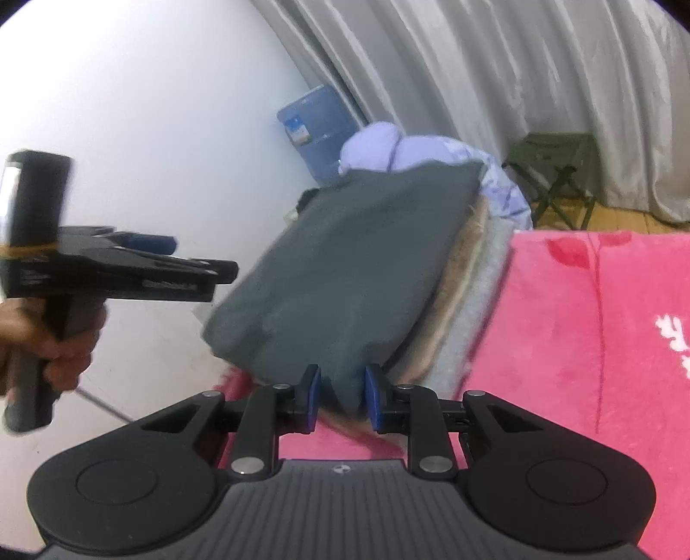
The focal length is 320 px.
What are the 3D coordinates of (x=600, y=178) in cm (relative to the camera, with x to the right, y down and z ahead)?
(95.1, -43.9, 84.5)

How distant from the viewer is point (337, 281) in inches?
9.34

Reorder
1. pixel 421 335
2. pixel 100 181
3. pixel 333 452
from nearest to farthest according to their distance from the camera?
pixel 421 335
pixel 333 452
pixel 100 181

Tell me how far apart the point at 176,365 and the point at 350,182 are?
0.890 m

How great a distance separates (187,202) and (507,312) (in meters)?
1.014

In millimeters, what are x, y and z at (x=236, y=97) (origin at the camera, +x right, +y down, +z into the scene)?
(-406, -762, 1003)

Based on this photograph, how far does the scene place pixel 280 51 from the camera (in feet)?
3.582

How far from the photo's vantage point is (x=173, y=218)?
91.5cm

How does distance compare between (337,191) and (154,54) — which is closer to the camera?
(337,191)

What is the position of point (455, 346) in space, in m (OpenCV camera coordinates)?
(0.077, 0.034, 0.209)

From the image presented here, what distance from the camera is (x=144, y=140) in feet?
2.602

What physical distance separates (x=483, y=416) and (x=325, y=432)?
8.13 inches

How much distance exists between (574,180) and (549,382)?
1131 millimetres

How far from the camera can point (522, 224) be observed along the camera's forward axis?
2.268ft

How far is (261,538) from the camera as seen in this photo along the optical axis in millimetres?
38

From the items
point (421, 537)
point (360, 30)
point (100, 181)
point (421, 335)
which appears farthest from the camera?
point (360, 30)

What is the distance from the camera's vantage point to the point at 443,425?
7.1cm

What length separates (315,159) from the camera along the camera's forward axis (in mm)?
1188

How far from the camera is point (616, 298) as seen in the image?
0.626 ft

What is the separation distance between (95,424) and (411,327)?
3.274 ft

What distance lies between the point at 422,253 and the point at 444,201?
0.181 feet

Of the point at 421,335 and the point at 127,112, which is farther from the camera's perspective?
the point at 127,112

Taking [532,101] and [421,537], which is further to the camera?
[532,101]
